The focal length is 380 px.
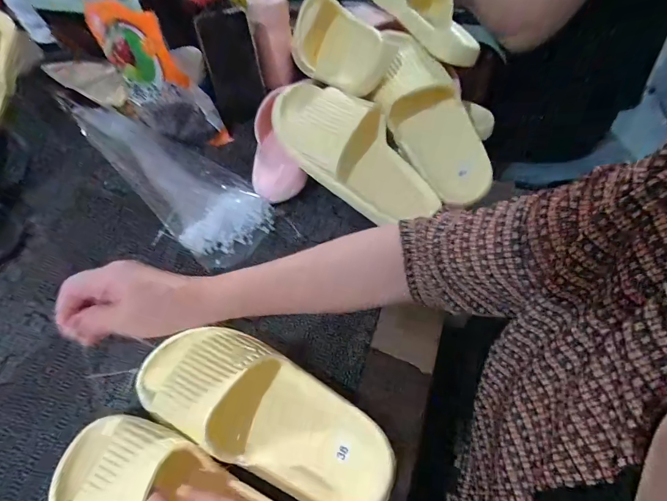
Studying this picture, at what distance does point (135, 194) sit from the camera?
51.1 centimetres

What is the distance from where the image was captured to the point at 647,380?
0.644 feet

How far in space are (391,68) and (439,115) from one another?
8.9cm

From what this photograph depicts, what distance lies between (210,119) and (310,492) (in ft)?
1.70

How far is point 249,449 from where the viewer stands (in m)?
0.32

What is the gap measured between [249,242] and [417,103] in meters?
0.28

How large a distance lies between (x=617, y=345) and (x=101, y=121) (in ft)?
2.40

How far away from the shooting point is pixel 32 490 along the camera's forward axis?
33.8cm

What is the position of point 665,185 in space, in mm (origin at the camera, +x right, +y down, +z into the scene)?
(179, -35, 205)

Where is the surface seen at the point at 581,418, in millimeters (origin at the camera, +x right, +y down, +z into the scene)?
(148, 100, 231)

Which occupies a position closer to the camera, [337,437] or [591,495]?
[591,495]

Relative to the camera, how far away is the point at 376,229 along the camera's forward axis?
362 millimetres

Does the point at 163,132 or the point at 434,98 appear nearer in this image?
the point at 434,98

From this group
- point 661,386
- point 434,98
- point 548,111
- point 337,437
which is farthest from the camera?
point 548,111

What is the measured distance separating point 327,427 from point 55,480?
236mm

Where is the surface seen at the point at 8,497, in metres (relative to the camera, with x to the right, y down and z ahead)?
(-0.290, 0.219, 0.335)

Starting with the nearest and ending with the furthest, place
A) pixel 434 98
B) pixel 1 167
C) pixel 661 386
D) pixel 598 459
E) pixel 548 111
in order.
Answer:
pixel 661 386
pixel 598 459
pixel 434 98
pixel 1 167
pixel 548 111

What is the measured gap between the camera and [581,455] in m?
0.23

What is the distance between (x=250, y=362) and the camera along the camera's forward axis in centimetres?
33.1

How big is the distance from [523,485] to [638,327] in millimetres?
156

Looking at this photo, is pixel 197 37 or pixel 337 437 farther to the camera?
pixel 197 37

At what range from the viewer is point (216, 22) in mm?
544

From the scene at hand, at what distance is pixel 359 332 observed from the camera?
39.1 centimetres
